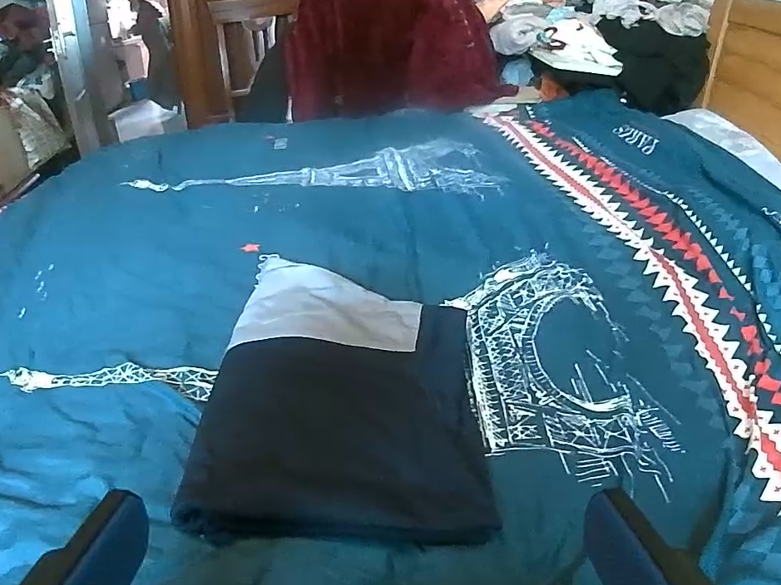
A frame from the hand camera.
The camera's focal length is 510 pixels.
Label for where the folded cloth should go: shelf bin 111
Input: What's the length of the vector from the folded garment at pixel (337, 444) to the dark red throw at pixel (387, 45)?
Output: 142.4 cm
Input: Measure the width of the folded garment at pixel (337, 444) from the image.
Output: 25.2 cm
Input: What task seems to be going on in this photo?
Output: Folding laundry on a bed
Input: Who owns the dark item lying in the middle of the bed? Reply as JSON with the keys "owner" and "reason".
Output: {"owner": null, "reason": "The photo can't show who owns it."}
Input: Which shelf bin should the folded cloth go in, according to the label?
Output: The folded cloth should go in shelf bin 111.
Input: Can you tell me which is farther away, the folded garment at pixel (337, 444) or the dark red throw at pixel (387, 45)?
Output: The dark red throw
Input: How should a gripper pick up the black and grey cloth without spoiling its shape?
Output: Slide one jaw under the whole stack and grip all the layers together, keeping it level as you lift.
